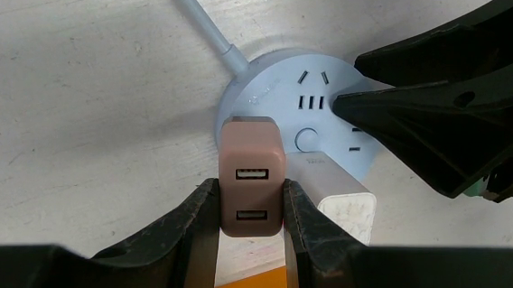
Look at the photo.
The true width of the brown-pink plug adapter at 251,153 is 25 millimeters.
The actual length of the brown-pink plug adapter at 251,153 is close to 51 millimeters.
